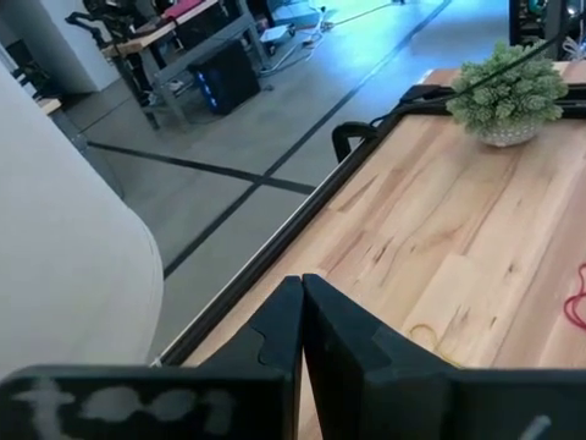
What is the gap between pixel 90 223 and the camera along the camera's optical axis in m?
0.219

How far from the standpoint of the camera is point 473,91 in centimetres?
58.3

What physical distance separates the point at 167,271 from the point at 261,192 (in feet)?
2.390

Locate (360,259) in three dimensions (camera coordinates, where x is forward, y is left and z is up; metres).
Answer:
(0.564, -0.094, -0.056)

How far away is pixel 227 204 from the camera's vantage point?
7.988 ft

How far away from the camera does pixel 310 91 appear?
3323 millimetres

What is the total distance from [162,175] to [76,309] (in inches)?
120.58

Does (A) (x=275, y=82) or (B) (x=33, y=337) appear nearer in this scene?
(B) (x=33, y=337)

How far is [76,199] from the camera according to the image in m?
0.210

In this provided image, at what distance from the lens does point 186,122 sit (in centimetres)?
370.9

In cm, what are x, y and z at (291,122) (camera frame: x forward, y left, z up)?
(300.7, 1.9, 73.4)

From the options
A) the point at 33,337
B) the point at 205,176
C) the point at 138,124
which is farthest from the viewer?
the point at 138,124

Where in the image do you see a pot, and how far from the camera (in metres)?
(507, 135), 0.605 metres

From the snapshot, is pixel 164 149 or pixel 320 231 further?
pixel 164 149

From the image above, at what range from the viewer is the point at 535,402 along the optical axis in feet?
0.121

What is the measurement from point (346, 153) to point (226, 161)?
2179 mm

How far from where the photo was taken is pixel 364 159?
0.745 metres

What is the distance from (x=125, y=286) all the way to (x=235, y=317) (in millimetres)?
335
